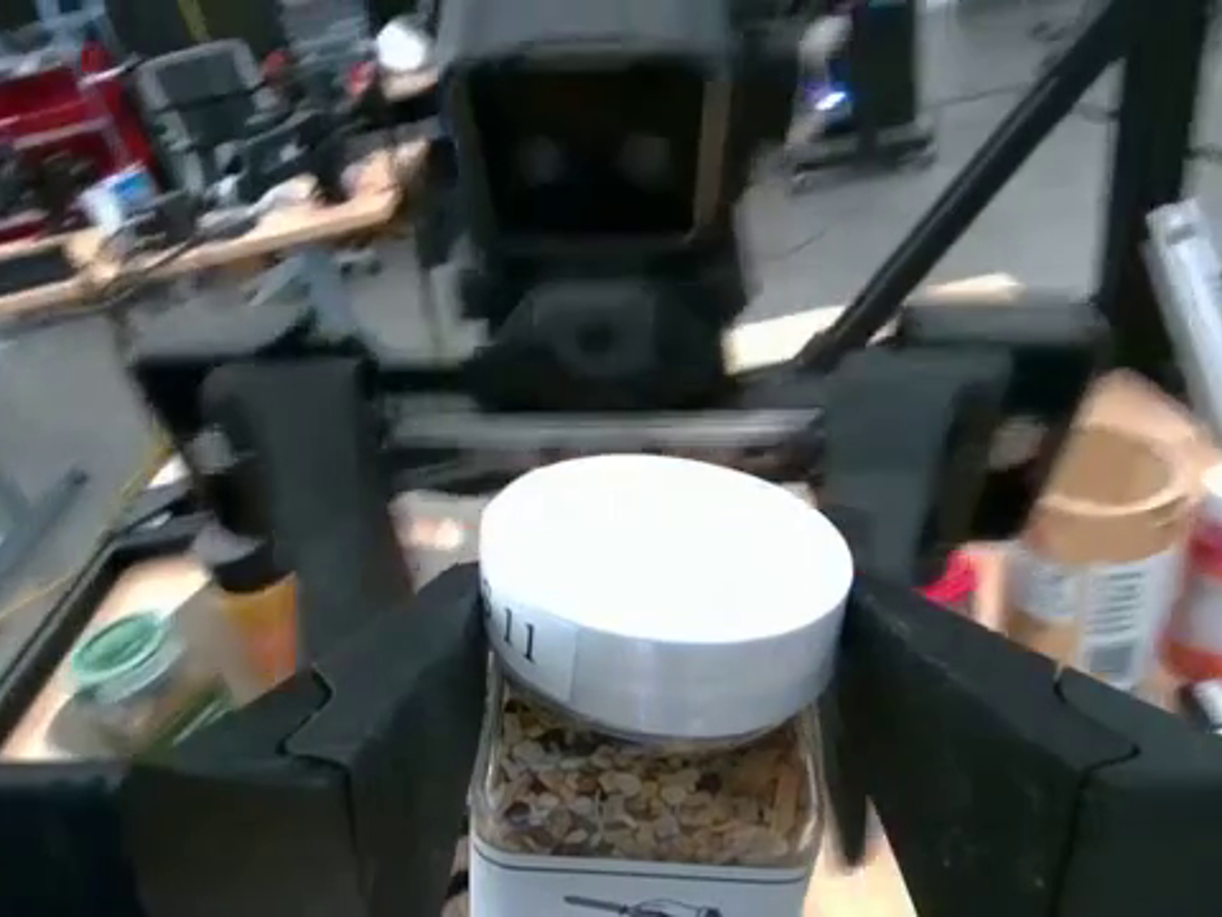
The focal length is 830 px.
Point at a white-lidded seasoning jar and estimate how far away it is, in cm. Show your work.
Position in the image: (668, 571)
Edges: (497, 684), (818, 693)
Size in pixels = √((818 - 497)² + (693 - 684)²) = 321 px
Physical size ≈ 3.7 cm
Depth = focal length × physical size / size in pixels = 830 × 3.7 / 321 = 9.6 cm
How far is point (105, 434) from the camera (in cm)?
307.3
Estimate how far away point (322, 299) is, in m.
2.25
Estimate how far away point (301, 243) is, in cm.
177.2
